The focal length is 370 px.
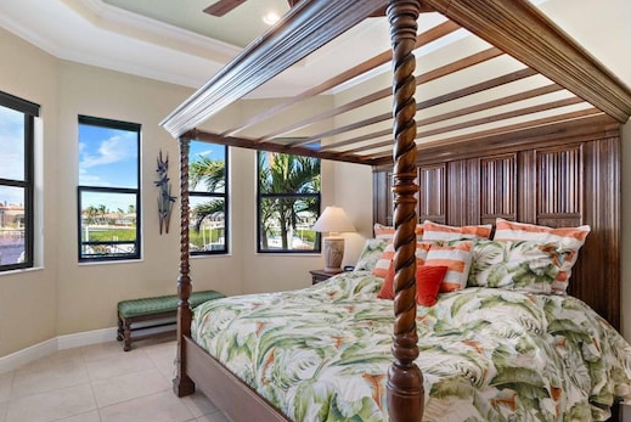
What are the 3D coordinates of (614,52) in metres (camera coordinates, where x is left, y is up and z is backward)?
(-1.89, 1.00, -2.41)

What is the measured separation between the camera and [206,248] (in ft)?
15.1

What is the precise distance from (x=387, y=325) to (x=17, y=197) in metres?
3.47

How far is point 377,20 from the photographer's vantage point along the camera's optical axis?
311 cm

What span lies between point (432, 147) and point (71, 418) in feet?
11.0

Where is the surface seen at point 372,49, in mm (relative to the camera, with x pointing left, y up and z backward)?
(-534, 1510, -3561)

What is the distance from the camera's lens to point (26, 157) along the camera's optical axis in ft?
11.3

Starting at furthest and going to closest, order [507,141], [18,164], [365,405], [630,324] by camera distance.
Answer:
[18,164]
[507,141]
[630,324]
[365,405]

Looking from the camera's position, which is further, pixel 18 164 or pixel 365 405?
pixel 18 164

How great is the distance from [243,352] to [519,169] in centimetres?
235

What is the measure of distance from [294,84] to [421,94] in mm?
1586

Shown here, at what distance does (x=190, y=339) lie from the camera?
8.64 ft

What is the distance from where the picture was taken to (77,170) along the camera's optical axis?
12.4 feet

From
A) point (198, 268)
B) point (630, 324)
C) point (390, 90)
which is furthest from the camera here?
point (198, 268)

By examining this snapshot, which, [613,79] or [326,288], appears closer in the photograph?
[613,79]

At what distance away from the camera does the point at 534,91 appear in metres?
2.08

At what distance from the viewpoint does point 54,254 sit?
3577 mm

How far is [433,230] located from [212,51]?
2.90m

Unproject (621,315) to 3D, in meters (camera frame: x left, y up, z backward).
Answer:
(-1.95, -0.67, -2.35)

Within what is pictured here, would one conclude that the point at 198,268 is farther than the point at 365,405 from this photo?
Yes

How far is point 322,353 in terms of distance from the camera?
5.19 ft

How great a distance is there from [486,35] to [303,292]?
2032mm

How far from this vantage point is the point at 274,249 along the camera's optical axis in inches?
186
